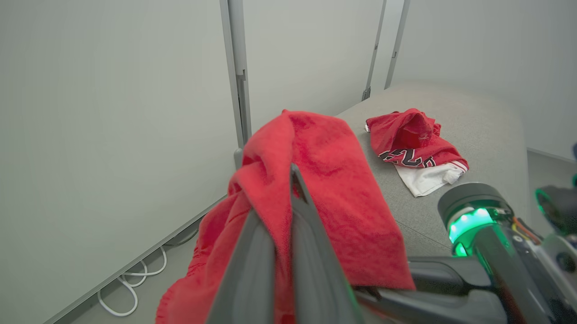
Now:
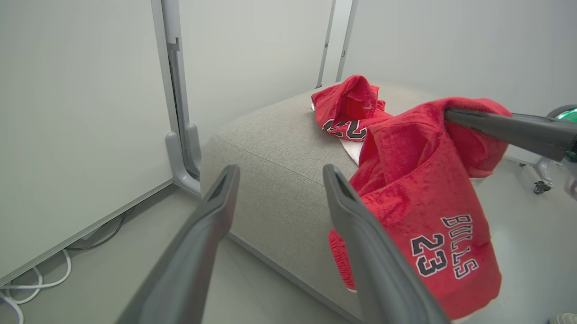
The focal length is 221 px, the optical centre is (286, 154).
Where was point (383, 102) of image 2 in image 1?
[439, 126]
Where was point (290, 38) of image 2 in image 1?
[340, 48]
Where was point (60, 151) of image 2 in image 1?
[162, 172]
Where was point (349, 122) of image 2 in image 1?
[404, 151]
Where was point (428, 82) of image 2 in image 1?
[490, 82]
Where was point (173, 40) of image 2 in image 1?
[240, 72]
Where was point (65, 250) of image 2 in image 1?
[161, 246]
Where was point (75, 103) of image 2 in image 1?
[172, 134]
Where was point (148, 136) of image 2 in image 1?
[221, 154]
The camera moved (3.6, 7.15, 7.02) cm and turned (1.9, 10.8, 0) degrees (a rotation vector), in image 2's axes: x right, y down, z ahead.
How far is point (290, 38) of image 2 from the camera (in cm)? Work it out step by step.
Same point in image 1: (340, 48)
Lens distortion: small
With the camera's turn undone = (340, 48) rotated by (-1.9, -10.8, 0) degrees = (297, 60)
Parallax in y = 60 - 38 = 22 px
Pixels from centre = 60 - 154 = -94 px
Depth = (focal length · move down - pixels from centre · move ahead) / parallax = (221 · 7.15 - (-94) · 7.02) / 22 = (1580.15 - (-659.88)) / 22 = 2240.03 / 22 = 101.8 cm
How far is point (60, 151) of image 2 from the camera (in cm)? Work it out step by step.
Same point in image 1: (162, 172)
Lens distortion: too large to triangulate
Depth by eye ≈ 44.1 cm
